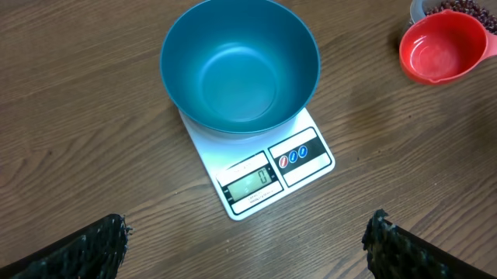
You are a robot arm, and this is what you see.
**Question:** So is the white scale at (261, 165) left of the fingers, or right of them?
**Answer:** Right

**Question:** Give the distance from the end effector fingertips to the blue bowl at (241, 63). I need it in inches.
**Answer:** ~10.8 inches

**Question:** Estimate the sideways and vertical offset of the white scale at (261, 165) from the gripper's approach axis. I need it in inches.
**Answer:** Right 0.6 inches, then down 3.8 inches

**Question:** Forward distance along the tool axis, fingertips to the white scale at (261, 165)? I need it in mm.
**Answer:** ~200 millimetres

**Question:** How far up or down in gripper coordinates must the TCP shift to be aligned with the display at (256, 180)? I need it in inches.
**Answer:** Down 4.4 inches

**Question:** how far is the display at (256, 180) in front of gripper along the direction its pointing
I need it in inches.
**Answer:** ~7.4 inches

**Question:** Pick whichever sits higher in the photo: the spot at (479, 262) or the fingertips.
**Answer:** The fingertips

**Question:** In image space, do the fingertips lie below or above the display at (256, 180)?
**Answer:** Below

